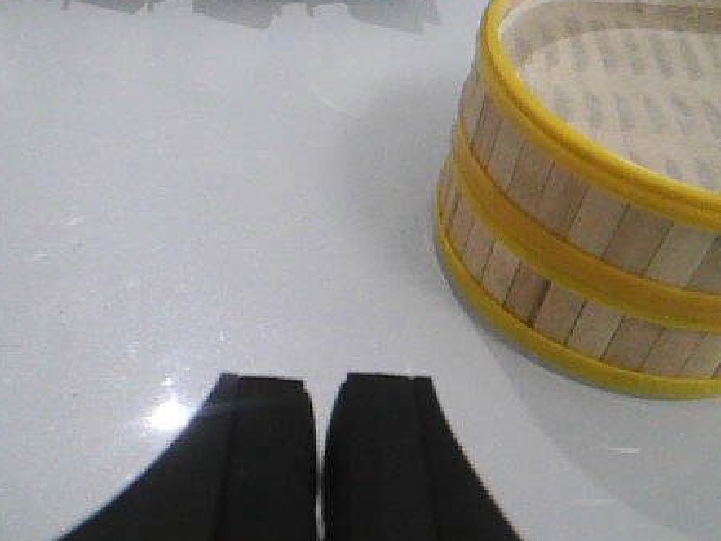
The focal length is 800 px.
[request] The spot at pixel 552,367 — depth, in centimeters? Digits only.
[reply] 41.5
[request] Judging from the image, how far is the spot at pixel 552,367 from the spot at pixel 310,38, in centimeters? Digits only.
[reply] 31.8
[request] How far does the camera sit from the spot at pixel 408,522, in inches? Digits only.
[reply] 3.3
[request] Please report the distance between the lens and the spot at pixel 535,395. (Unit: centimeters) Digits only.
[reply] 40.2
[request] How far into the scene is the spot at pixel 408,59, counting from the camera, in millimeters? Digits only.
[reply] 592
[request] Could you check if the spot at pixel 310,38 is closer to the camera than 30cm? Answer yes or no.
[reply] no
